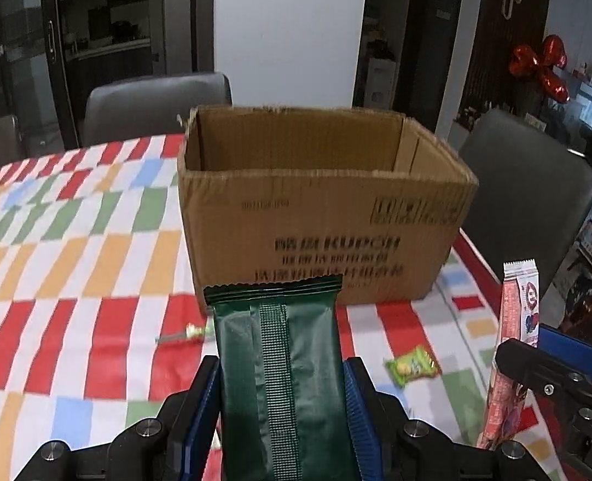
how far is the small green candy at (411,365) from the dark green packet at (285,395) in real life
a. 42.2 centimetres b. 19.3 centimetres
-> b.
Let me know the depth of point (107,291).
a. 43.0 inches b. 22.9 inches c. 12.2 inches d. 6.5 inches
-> c.
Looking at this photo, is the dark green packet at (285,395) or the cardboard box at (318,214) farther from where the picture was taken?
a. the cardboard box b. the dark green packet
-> a.
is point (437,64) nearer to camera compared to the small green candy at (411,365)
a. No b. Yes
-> a.
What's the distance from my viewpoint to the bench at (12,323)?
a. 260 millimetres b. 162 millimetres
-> a.
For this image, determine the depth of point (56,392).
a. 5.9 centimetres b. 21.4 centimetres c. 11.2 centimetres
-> b.
